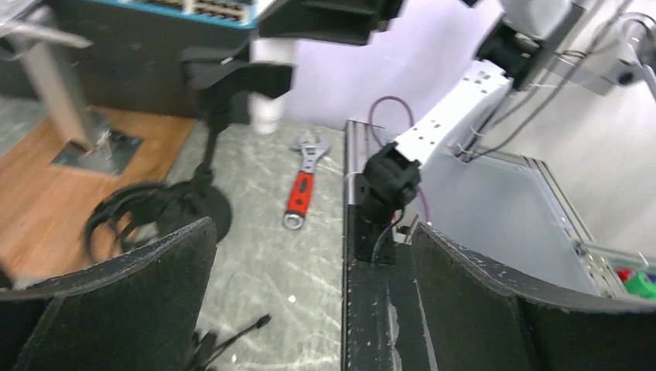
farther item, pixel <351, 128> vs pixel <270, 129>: Pixel <351, 128>
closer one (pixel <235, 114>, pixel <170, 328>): Pixel <170, 328>
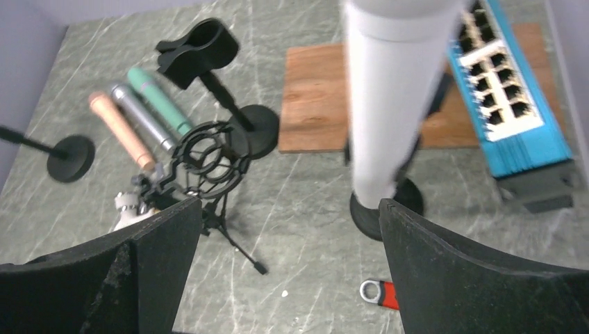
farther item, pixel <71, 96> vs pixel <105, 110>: Pixel <71, 96>
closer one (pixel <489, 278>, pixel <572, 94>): Pixel <489, 278>
